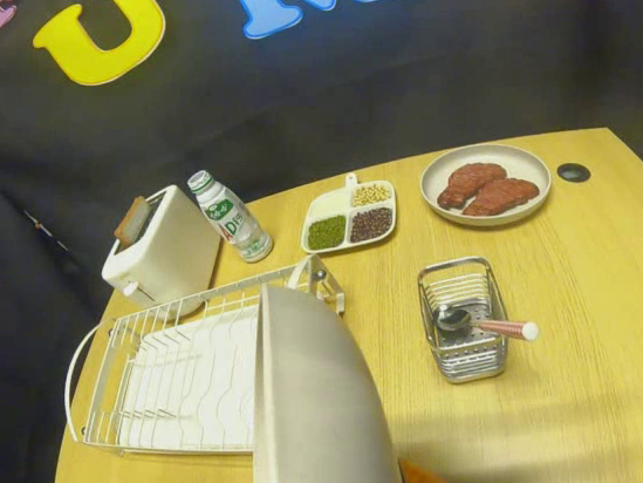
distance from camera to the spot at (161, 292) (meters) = 0.579
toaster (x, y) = (164, 246)
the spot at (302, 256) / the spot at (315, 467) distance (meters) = 0.556
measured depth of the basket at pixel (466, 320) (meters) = 0.375
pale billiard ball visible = no
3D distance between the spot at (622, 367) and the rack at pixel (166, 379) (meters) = 0.612
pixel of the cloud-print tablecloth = no cloud-print tablecloth visible
